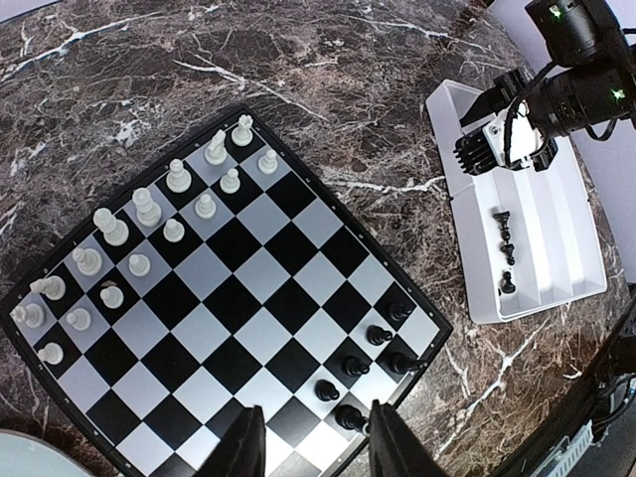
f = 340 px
- What's the straight-line gap from fingertip to the board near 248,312, in cm? Roughly is fine. Reply in plain English.
- Close to 16 centimeters.
- How far is the white tray near 557,270 from the end of the gripper fingers, in cm? Roughly is fine. Reply in plain English.
- About 41 centimeters.
- find the forward offset of the black pawn near 376,335 from the fingertips along the approach axis
Measure in cm. Roughly is fine. Reply in plain English.
- Something like 14 centimeters.
